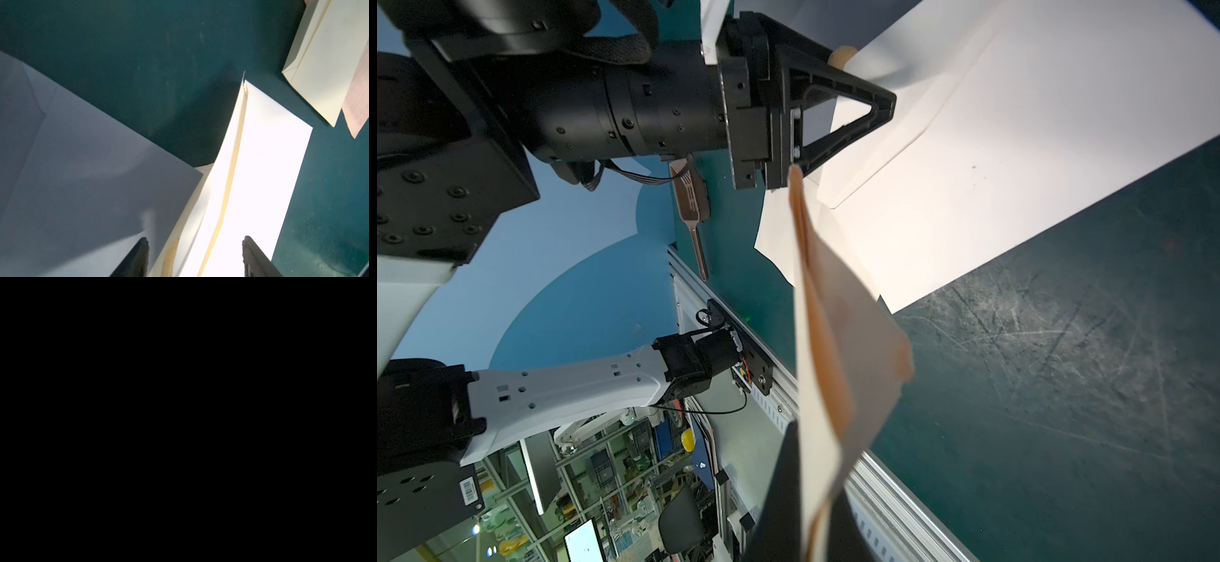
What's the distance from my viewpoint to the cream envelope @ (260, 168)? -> 139 millimetres
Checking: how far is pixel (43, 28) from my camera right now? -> 82 millimetres
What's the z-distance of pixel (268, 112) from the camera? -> 135 millimetres
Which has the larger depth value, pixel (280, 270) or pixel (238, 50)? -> Pixel (280, 270)
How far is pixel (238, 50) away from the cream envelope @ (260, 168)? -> 95 millimetres
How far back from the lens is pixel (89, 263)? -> 96 millimetres
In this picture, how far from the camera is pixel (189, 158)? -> 114 millimetres
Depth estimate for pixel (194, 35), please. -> 106 millimetres
